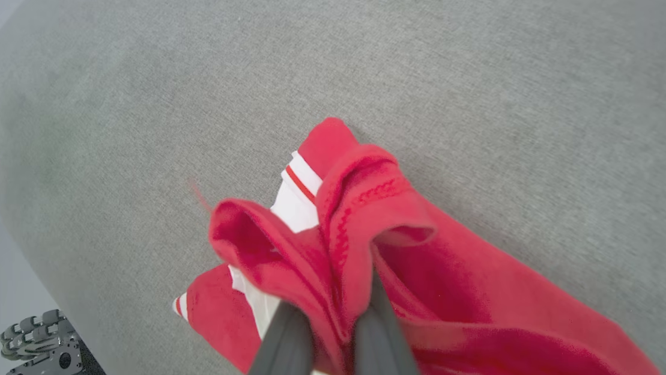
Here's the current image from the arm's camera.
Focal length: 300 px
[INFO] d(the surface at (633,318), the surface at (519,274)): 7 cm.
[INFO] the surface at (617,15) distance to camera: 21 cm.
[INFO] the surface at (590,198) depth from viewpoint: 17 cm.
